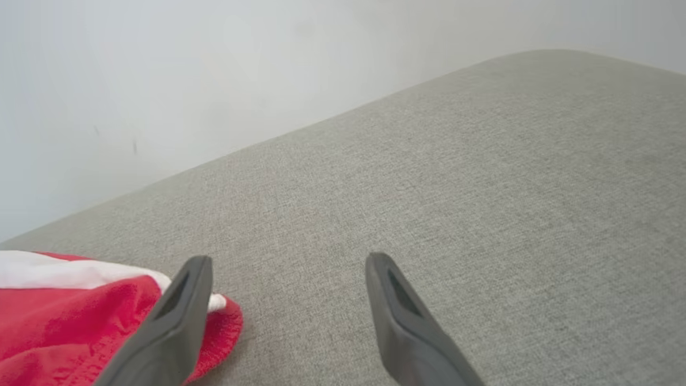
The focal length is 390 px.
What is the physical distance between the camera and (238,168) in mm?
336

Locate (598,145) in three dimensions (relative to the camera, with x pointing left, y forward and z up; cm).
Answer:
(-14.3, 23.6, 2.6)

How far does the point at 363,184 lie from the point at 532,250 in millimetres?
107

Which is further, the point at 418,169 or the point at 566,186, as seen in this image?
the point at 418,169

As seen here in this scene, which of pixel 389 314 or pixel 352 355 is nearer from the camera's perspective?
pixel 389 314

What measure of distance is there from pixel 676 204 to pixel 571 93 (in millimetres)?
144

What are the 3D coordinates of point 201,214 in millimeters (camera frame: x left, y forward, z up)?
(100, 269, -15)

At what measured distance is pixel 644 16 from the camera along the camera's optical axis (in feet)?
2.029

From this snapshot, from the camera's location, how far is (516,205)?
7.96 inches

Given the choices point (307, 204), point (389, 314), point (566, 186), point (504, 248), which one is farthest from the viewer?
point (307, 204)

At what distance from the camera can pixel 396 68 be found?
1.875 ft

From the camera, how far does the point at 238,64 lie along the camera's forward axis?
52.3cm

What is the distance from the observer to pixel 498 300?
15.6 cm

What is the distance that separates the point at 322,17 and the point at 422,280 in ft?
1.447

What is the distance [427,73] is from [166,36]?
13.63 inches

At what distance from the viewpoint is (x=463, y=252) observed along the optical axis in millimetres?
181

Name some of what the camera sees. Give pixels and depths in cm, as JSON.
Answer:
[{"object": "pale wall", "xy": [111, 59], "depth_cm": 48.3}]

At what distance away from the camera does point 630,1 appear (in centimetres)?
60.5
